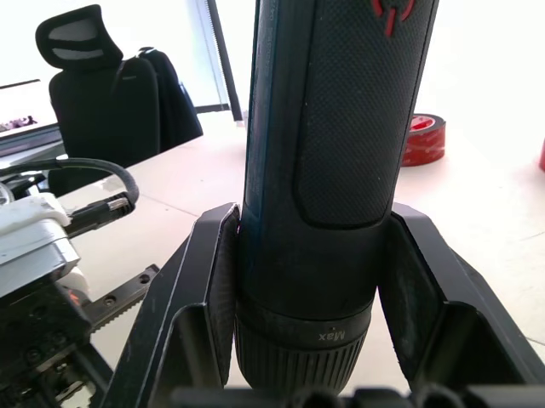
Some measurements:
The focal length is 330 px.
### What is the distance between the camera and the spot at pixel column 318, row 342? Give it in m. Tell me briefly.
Somewhere near 0.080 m.

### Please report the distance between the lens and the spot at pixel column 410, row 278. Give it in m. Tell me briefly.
Somewhere near 0.068 m.

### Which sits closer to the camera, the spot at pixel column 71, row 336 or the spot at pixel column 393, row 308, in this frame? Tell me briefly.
The spot at pixel column 393, row 308 is closer to the camera.

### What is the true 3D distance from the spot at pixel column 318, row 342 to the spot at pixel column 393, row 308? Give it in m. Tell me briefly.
That's roughly 0.020 m.

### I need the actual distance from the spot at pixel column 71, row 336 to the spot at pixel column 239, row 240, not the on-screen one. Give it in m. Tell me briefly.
~0.104 m

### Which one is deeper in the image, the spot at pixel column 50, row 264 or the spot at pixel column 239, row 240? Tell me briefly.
Farther: the spot at pixel column 50, row 264

